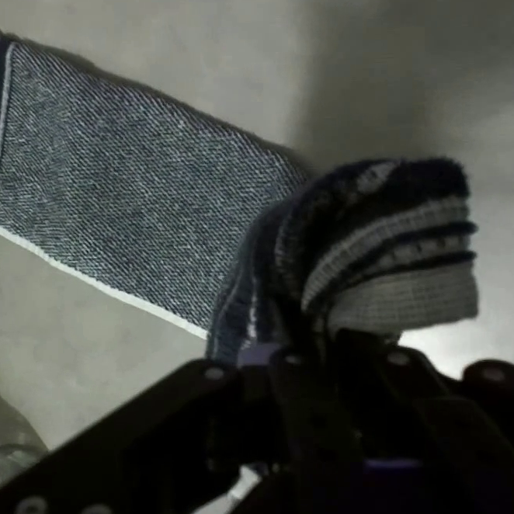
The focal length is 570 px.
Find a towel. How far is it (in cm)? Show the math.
Location: (122, 185)
Opposite edges: (32, 250), (110, 81)
Apparent size = sqrt((110 - 32)^2 + (250 - 81)^2) = 186 px
True size ≈ 15.0 cm
Distance from the camera = focal length * true size / apparent size = 570 * 15.0 / 186 = 46.0 cm
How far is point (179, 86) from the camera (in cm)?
41.9
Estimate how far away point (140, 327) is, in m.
0.466
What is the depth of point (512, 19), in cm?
34.0
